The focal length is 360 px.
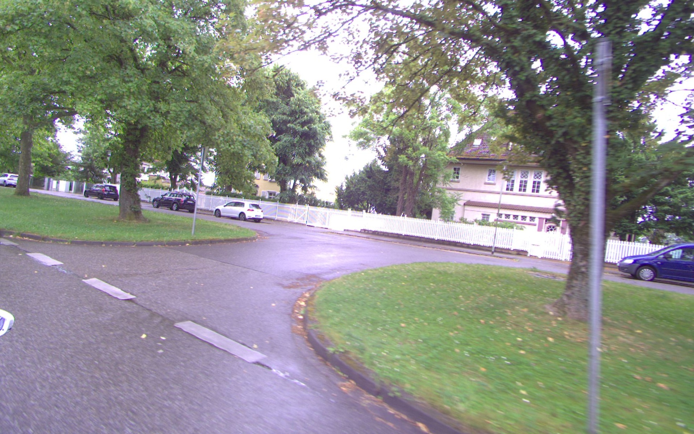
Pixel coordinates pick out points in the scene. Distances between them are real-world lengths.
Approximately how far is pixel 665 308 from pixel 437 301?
572cm

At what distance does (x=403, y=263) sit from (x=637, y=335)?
6.92m

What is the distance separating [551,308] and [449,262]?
23.6 feet

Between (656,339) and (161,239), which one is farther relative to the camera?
(161,239)

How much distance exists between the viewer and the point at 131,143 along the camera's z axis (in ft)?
46.0

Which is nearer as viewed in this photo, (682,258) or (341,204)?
(682,258)

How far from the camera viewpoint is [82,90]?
9.63m

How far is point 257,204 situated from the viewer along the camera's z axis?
32.7 meters

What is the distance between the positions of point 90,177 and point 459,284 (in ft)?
185

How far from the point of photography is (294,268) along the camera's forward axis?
9169 millimetres

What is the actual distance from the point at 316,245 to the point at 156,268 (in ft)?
24.1

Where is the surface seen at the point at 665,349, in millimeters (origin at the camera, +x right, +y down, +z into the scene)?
(4670, 1735, 5246)

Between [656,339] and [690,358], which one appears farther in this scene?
[656,339]

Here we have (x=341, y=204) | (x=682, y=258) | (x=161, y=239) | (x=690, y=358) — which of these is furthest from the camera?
(x=341, y=204)

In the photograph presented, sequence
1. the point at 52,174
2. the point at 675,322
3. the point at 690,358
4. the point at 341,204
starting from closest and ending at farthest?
the point at 690,358, the point at 675,322, the point at 341,204, the point at 52,174

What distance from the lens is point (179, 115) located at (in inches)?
444

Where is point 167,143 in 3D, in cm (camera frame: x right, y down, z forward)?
(-926, -413, 1829)

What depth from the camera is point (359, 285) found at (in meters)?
7.36

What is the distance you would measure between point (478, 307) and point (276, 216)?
26.8 meters

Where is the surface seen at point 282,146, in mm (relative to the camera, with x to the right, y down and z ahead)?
(-5517, -6414, 29748)

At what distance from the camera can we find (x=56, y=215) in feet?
46.5

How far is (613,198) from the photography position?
580 cm

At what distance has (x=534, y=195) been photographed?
28117 millimetres
